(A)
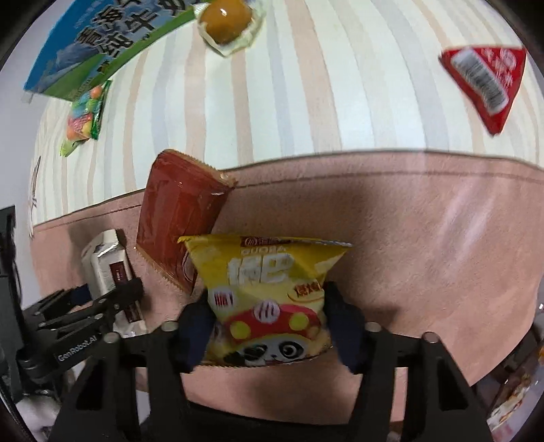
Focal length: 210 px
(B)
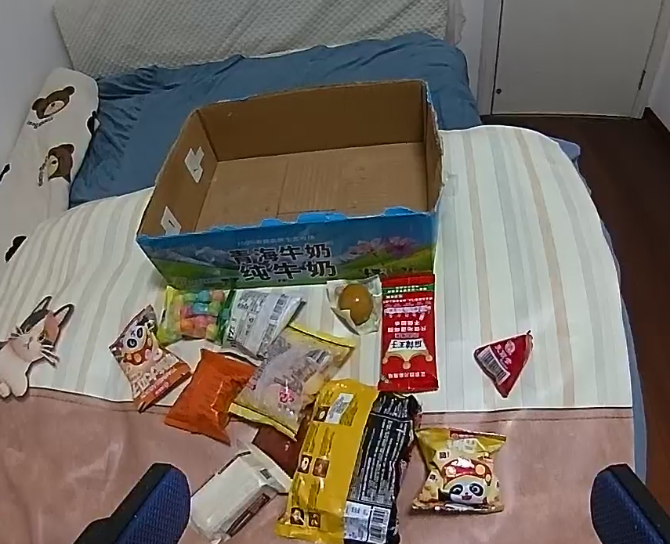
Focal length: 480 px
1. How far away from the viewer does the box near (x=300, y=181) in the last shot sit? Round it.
approx. 67 centimeters
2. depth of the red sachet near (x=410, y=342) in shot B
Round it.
approx. 49 centimeters
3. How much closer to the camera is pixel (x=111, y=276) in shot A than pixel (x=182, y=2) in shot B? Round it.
141 centimeters
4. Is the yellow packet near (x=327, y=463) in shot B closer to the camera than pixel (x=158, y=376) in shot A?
no
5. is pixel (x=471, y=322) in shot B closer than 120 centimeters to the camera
yes
